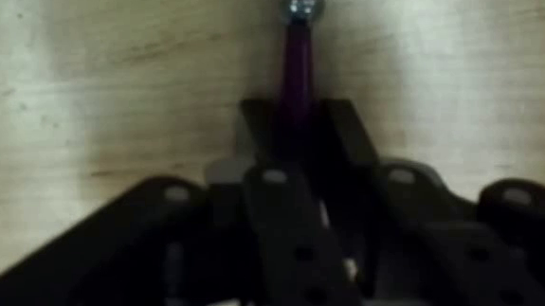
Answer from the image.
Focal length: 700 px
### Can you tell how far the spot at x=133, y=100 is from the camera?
about 17.5 cm

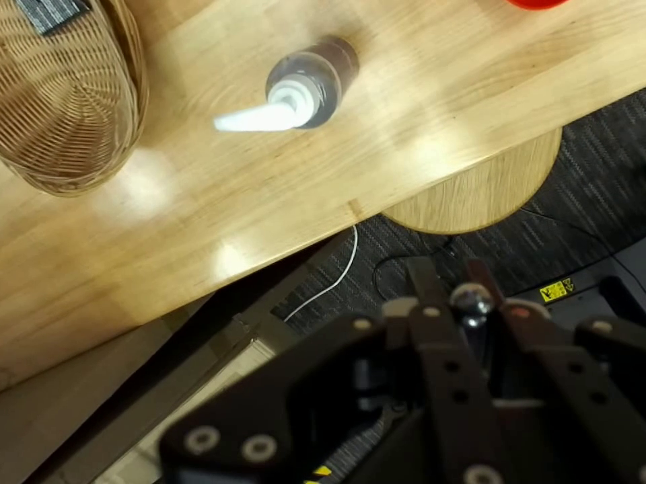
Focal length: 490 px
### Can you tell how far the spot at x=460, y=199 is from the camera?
about 80.6 cm

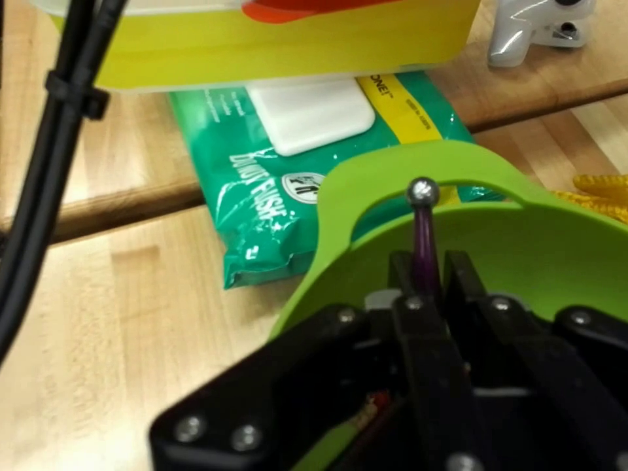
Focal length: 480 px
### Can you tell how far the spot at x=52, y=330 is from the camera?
about 26.0 cm

